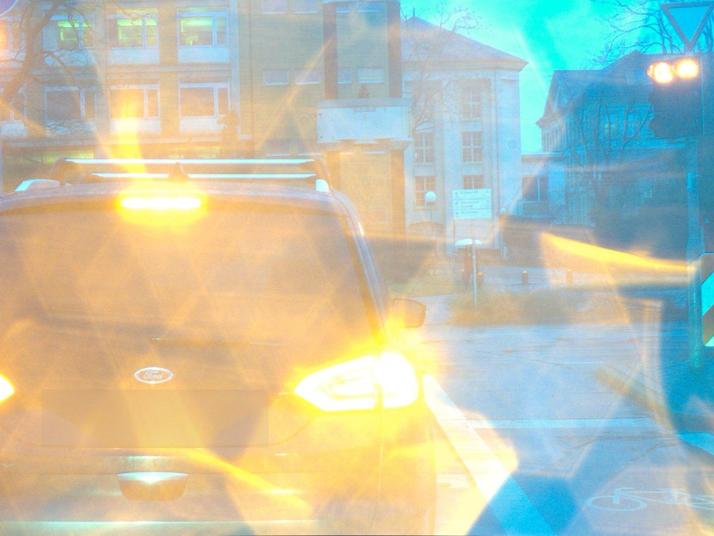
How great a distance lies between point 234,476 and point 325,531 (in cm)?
33

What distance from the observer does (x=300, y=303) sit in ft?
15.6

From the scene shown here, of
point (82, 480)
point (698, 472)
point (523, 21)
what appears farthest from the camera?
point (523, 21)

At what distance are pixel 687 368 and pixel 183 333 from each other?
8418mm

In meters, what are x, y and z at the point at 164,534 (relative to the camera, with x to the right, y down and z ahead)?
(-0.59, 0.81, 4.66)

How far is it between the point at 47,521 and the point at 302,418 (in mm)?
836

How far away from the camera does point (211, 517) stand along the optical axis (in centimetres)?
468

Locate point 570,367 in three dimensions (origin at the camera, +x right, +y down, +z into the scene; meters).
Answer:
(1.76, 0.82, 12.69)

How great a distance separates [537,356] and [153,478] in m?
8.31

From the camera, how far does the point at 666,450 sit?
1244 centimetres

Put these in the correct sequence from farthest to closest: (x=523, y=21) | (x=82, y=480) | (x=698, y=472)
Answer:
(x=523, y=21), (x=698, y=472), (x=82, y=480)

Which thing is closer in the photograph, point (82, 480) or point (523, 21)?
point (82, 480)

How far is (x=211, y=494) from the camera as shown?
4.71 meters

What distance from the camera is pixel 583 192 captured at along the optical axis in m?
12.6

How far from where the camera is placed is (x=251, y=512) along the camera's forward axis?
4676mm

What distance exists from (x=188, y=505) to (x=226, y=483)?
5.6 inches

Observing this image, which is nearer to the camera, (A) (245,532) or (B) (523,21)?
(A) (245,532)

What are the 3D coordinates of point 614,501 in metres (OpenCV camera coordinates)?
(2.09, 1.88, 12.45)

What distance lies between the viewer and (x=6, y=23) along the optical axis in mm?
12555

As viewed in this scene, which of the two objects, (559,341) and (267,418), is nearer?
(267,418)

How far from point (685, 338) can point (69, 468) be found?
8630 millimetres

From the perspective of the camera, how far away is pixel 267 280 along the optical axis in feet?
15.6

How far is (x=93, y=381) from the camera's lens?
473cm
